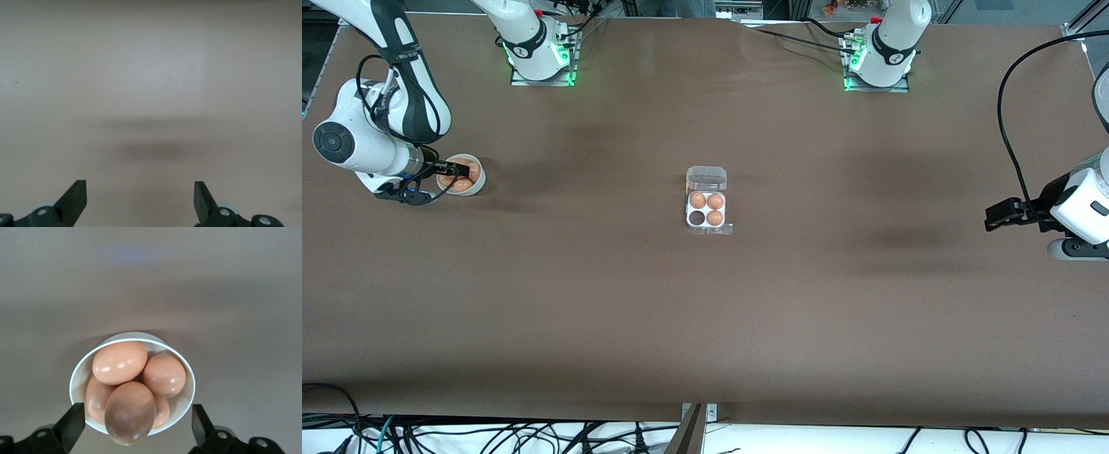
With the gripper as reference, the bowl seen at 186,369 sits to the right.
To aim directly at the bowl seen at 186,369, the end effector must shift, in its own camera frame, up.
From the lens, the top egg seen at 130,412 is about 5.6 inches away.
